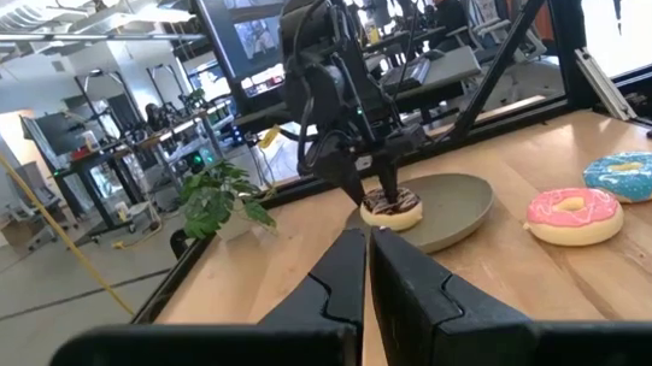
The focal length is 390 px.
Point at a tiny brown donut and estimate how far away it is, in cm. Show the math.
Location: (399, 214)
Edge pixels: (360, 209), (422, 209)
Size in the image = 422 - 360 = 62 px
Physical size ≈ 8.3 cm
Depth = focal length · physical size / size in the image = 390 · 8.3 / 62 = 52.2 cm
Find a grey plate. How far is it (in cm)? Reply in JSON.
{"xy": [456, 194], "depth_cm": 53.3}
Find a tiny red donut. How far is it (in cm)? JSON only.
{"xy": [573, 213], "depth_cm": 37.6}
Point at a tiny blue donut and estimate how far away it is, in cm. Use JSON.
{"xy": [638, 175], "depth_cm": 39.8}
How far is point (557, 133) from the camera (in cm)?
62.6
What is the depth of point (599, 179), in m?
0.418
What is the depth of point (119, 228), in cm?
372.8
